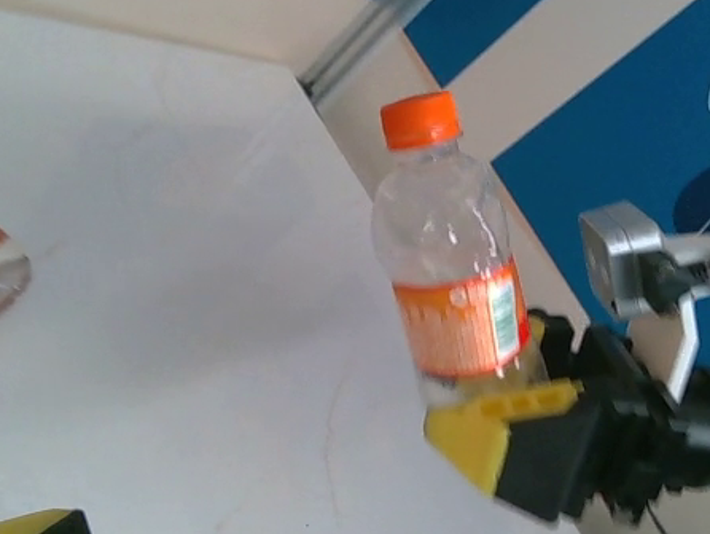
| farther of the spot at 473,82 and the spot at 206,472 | The spot at 473,82. |
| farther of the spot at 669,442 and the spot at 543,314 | The spot at 543,314. |
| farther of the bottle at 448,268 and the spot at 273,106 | The spot at 273,106. |
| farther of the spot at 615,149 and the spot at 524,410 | The spot at 615,149. |
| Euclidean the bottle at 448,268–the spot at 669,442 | 112mm. |
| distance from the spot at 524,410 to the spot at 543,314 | 81mm. |
